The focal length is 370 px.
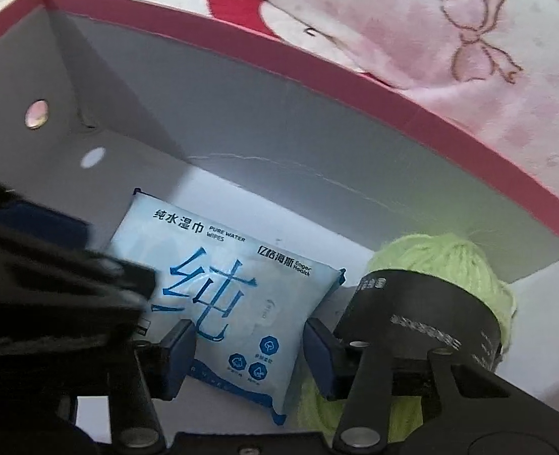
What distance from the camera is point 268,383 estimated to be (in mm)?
144

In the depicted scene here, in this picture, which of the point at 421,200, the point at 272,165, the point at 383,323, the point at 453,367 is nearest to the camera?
the point at 453,367

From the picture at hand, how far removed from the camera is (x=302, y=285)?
153mm

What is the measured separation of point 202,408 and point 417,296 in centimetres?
11.2

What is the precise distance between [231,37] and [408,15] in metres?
0.161

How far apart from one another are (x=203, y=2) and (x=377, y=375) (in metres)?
0.315

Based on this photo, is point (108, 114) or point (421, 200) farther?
point (108, 114)

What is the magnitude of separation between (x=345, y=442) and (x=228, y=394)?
128 mm

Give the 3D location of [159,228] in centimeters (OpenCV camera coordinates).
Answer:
(-5.4, 0.0, 16.5)

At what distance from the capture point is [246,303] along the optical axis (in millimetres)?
150

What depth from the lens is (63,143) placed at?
0.205 metres

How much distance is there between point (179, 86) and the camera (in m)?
0.159

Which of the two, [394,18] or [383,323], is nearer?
[383,323]

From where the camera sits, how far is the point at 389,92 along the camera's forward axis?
121 mm

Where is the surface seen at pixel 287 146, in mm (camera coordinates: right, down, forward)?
(4, -36, 165)

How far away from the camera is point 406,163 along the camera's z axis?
143mm

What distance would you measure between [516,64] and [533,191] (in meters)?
0.124

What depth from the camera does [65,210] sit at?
0.635ft

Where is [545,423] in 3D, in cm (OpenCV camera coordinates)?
(5.3, 3.6, 5.2)

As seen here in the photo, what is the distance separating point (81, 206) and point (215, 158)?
3.28 inches

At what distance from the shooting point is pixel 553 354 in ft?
0.383

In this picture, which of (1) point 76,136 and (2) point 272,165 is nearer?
(2) point 272,165

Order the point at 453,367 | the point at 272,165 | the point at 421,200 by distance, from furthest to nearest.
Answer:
the point at 272,165, the point at 421,200, the point at 453,367
